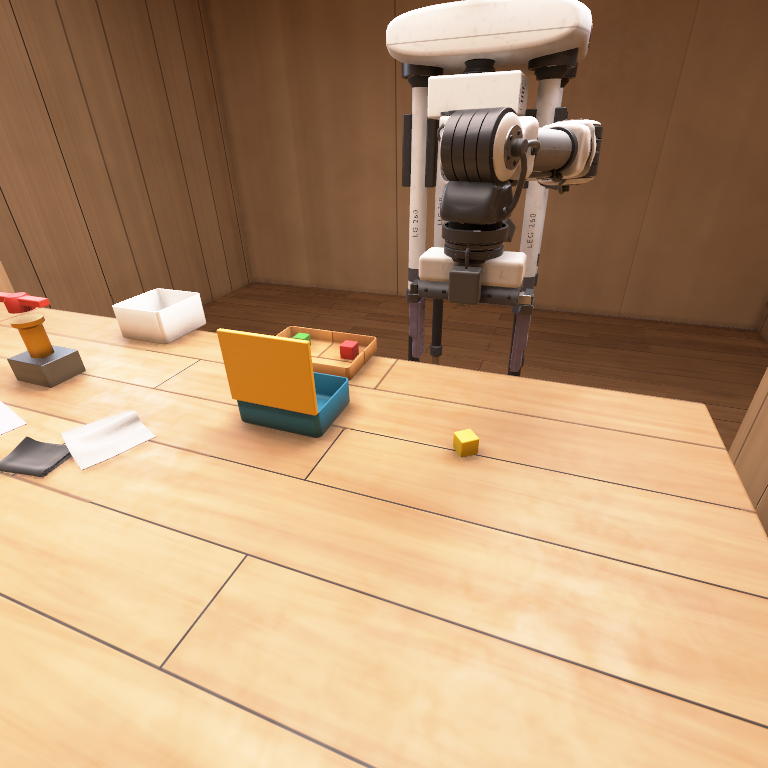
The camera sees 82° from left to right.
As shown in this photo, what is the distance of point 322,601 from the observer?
0.41 m

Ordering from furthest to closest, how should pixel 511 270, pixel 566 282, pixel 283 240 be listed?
pixel 283 240 > pixel 566 282 > pixel 511 270

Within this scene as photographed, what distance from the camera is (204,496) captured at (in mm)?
535

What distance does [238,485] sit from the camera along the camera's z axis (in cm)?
55.0

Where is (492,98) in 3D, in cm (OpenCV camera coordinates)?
(23.3, -61.2, 94.2)

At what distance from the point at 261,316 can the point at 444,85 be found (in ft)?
8.04

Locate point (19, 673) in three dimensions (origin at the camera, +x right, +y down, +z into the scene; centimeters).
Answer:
(-30.0, 23.8, 36.1)

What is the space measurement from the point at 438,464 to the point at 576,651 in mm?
257

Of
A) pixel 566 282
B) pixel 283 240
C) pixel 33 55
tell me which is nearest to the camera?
pixel 33 55

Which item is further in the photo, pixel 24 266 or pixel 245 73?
pixel 245 73

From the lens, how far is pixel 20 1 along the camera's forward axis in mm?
2038

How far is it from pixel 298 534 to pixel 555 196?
294.8 cm

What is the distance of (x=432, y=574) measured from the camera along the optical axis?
0.43 m

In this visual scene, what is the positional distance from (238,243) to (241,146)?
28.73 inches

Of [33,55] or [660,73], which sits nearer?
[33,55]

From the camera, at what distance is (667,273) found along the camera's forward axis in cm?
279.0

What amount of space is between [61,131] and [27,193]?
39.2 cm

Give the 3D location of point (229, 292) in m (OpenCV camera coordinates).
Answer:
(-1.296, -0.768, 3.683)

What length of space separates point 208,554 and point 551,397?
54.5 cm

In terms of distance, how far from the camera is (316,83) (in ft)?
9.82

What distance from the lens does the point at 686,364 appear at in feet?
7.83

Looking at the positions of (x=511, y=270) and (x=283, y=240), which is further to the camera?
(x=283, y=240)

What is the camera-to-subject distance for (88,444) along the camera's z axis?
629 mm
